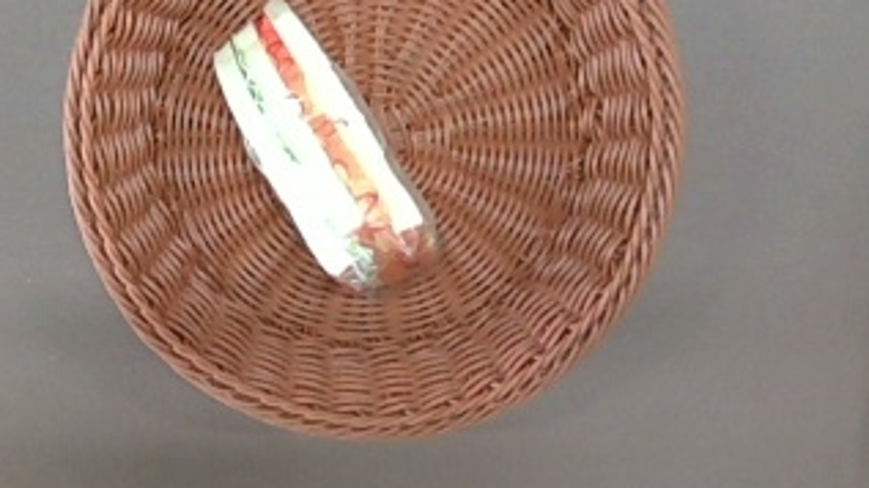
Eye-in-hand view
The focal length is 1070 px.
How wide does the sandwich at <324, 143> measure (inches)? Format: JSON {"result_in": 2.1}
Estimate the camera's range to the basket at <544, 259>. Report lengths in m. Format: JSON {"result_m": 0.558}
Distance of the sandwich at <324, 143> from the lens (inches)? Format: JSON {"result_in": 18.2}
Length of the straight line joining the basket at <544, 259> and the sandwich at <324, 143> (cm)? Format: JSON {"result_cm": 15.4}
